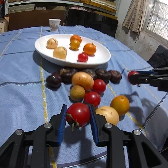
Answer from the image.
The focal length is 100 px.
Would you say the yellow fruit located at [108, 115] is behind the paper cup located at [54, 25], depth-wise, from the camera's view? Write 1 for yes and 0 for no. 0
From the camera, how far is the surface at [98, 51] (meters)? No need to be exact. Estimated at 0.36m.
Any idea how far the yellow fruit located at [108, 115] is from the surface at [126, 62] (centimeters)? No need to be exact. roughly 32cm
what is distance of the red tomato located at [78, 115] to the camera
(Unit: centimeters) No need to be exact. The depth is 10cm.
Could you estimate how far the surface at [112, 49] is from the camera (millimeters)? It's 455mm away.
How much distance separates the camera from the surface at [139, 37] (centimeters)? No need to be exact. Somewhere near 132cm.
